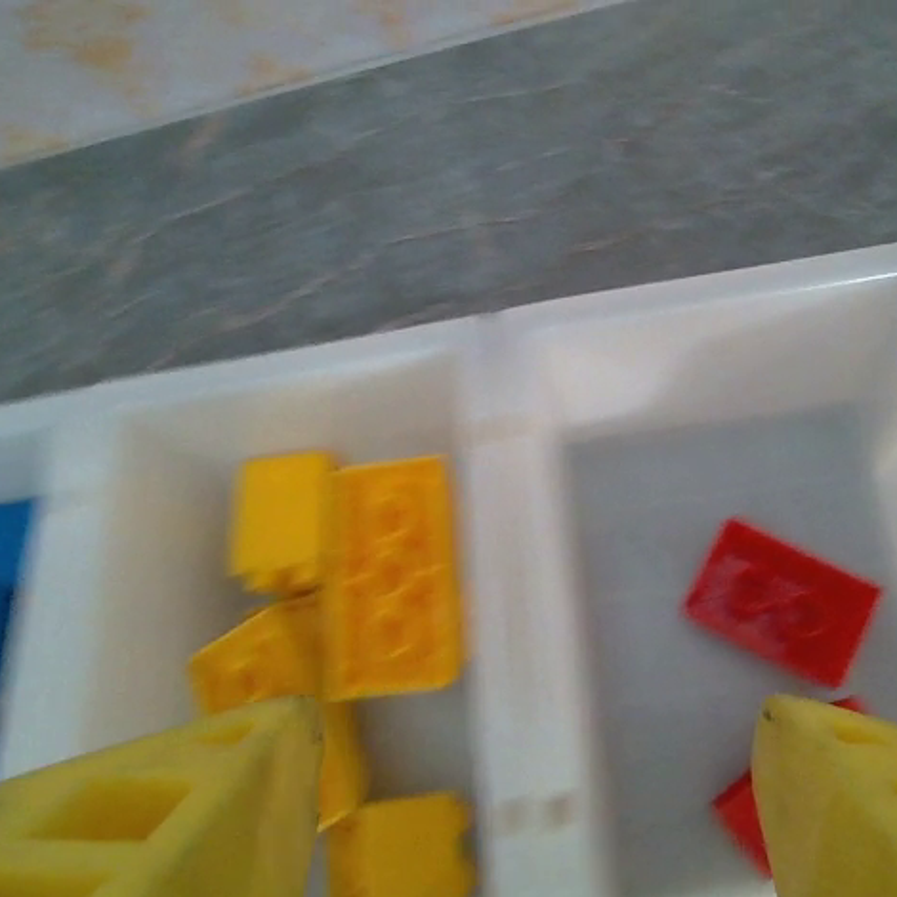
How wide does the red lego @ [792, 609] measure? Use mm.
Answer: 33mm.
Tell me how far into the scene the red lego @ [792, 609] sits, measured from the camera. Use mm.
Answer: 215mm.
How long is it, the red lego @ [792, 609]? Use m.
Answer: 0.048m.
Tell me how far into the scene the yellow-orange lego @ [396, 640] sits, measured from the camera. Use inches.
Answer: 7.7in.
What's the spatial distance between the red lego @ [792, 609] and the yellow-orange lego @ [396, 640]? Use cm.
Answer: 11.3cm.
